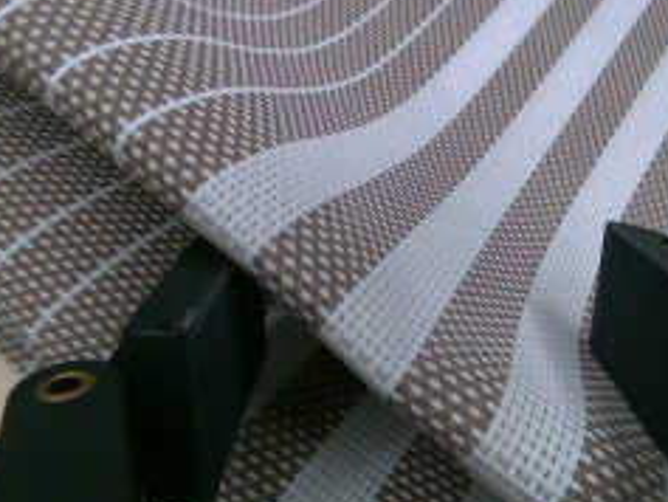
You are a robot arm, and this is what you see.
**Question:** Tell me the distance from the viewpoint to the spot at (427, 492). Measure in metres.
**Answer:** Around 0.090 metres.

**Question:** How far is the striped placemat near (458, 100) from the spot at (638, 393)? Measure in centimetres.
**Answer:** Around 8.4 centimetres.

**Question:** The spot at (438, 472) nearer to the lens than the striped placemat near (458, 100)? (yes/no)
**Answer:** Yes.

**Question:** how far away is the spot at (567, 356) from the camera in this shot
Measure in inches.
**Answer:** Around 3.6 inches.

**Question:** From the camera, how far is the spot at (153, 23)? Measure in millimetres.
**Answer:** Around 92 millimetres.

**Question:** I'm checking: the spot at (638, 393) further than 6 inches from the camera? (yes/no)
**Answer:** No.

